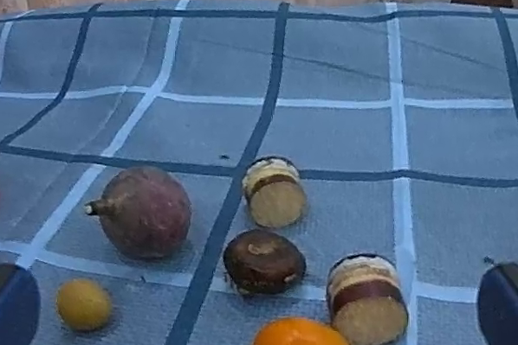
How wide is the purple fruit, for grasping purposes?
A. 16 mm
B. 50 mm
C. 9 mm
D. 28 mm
B. 50 mm
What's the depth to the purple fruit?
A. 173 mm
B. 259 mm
B. 259 mm
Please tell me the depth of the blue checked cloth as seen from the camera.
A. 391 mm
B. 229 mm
A. 391 mm
